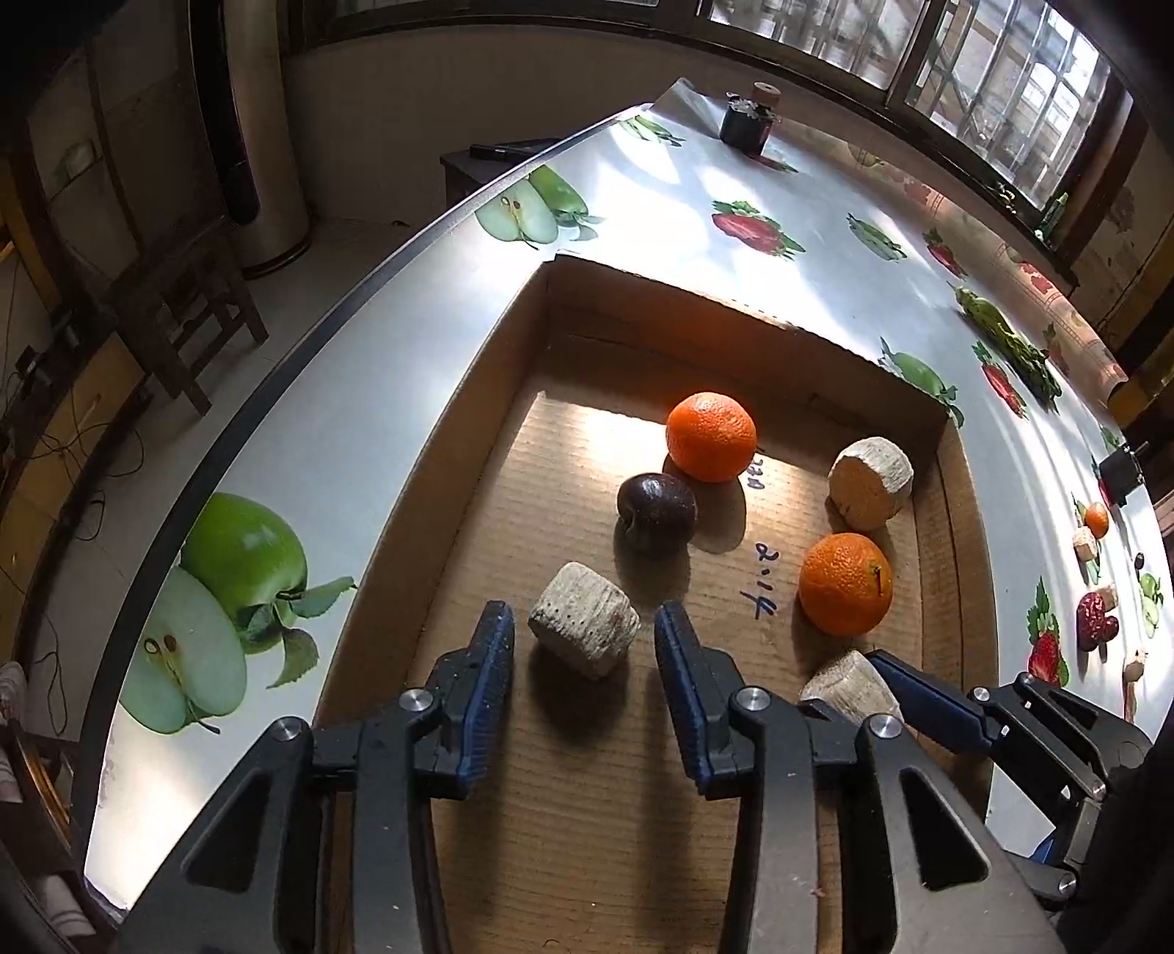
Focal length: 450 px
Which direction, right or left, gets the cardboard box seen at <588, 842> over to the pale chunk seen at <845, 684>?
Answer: right
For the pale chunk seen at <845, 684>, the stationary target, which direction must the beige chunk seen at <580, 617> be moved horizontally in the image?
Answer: right
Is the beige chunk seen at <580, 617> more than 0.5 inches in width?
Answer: yes
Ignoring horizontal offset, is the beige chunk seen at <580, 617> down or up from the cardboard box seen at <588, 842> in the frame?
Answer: up
